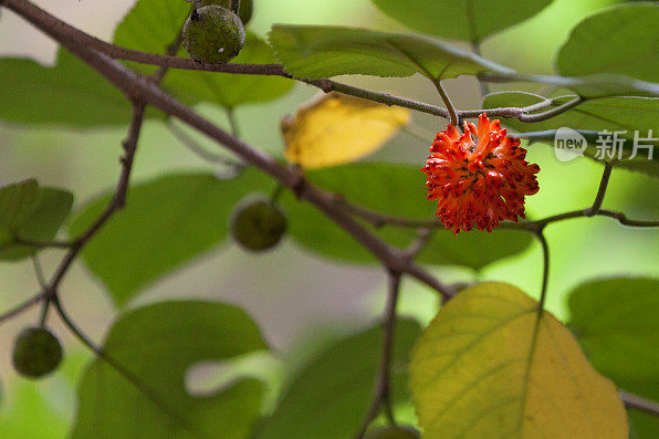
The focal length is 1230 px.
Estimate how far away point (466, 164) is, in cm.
33.0
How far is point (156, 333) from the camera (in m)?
0.468
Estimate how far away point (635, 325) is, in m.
0.469
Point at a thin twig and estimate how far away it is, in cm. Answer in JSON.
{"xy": [112, 205], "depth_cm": 40.8}
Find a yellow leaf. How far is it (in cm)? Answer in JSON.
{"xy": [509, 373], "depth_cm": 37.6}
